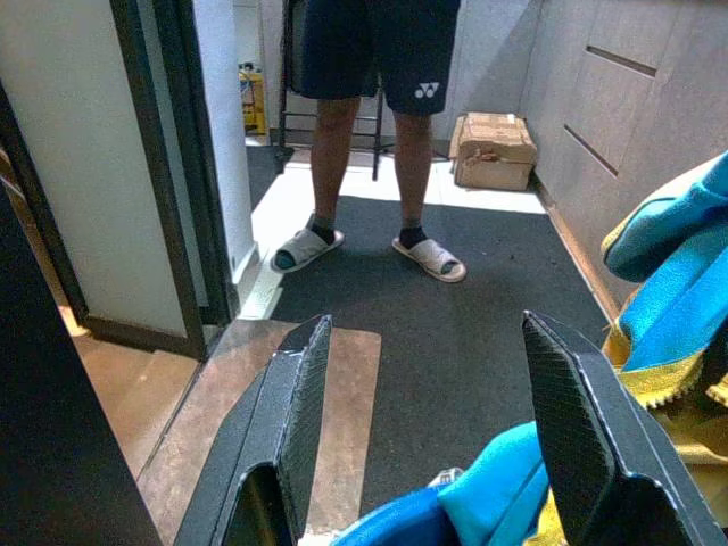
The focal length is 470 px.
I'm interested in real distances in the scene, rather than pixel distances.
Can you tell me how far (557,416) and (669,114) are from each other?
117.8 cm

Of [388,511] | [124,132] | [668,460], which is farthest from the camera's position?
[124,132]

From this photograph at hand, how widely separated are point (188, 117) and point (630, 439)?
0.915 m

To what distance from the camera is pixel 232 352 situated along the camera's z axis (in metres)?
1.025

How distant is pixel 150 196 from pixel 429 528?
77.3cm

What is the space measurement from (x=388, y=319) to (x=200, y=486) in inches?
42.54

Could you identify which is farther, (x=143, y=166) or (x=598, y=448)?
(x=143, y=166)

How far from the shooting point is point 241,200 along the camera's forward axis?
1.117 meters

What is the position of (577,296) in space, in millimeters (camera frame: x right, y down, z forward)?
(571, 61, 1271)

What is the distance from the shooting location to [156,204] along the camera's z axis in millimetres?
833

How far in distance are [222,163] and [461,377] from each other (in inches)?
26.88

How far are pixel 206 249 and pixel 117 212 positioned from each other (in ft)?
0.602

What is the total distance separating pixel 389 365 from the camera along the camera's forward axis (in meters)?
1.016

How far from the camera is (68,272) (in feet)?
3.143

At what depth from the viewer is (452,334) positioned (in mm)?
1109

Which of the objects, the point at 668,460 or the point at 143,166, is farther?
the point at 143,166

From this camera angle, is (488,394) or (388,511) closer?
(388,511)

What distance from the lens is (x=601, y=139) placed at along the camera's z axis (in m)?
1.313

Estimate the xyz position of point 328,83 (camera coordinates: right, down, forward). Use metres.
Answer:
(-0.093, -0.441, 1.075)

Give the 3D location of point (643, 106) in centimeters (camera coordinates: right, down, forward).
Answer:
(66.1, -40.4, 111.7)

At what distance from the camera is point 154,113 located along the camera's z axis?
29.45 inches

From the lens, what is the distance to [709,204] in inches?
7.52

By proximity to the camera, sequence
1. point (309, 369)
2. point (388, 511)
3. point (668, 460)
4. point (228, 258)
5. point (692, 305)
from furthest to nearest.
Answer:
point (228, 258) > point (388, 511) > point (692, 305) > point (309, 369) > point (668, 460)
